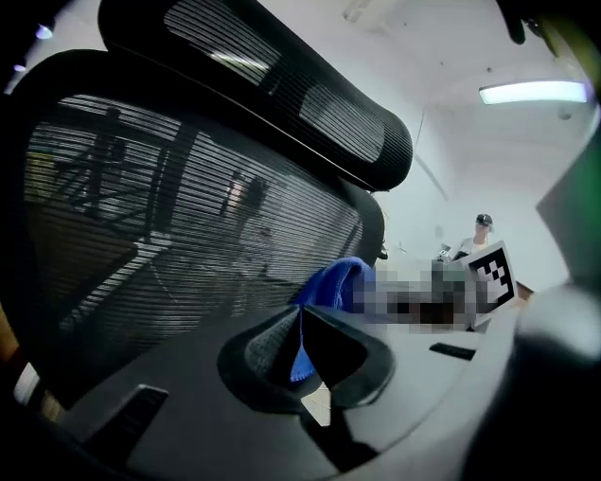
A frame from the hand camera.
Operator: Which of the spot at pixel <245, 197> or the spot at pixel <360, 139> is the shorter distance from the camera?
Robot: The spot at pixel <245, 197>
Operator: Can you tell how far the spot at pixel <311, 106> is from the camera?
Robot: ~11.2 centimetres
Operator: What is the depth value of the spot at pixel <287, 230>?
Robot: ~15.8 centimetres
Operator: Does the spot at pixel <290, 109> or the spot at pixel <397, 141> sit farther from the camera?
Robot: The spot at pixel <397, 141>
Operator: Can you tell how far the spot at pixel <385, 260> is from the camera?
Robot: ~156.8 centimetres
